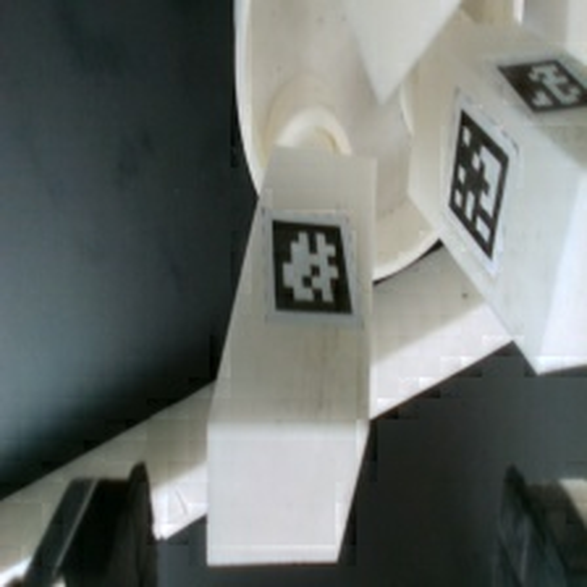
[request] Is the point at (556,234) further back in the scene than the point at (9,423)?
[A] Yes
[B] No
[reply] B
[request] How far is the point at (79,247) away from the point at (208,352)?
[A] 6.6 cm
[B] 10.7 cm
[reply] A
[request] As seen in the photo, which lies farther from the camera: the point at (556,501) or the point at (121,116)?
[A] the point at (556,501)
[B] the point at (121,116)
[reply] B
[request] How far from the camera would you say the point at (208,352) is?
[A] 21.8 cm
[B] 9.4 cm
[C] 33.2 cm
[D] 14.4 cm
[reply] A
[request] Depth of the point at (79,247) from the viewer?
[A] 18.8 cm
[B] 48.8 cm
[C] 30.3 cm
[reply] A
